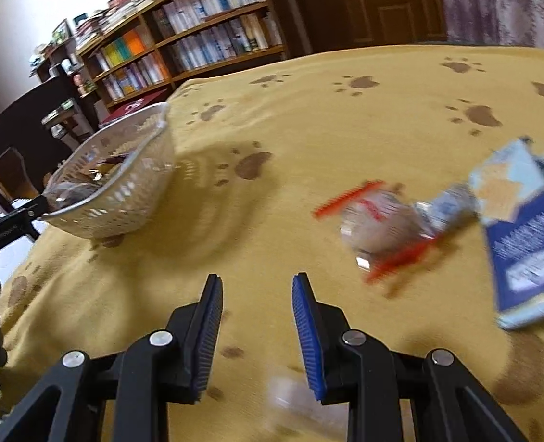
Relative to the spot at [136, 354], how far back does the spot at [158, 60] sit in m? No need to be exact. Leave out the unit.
1.6
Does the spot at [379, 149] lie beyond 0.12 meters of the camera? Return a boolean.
True
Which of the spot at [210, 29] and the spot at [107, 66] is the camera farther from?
spot at [107, 66]
